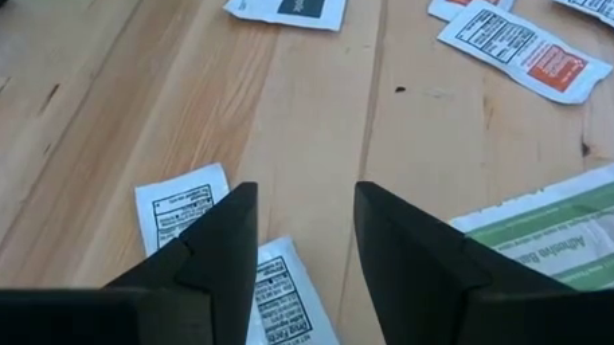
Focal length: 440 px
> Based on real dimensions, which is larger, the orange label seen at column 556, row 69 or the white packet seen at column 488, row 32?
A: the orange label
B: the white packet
B
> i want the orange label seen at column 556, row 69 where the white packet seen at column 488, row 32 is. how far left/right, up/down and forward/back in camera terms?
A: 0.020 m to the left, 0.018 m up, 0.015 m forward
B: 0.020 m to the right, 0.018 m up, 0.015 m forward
A
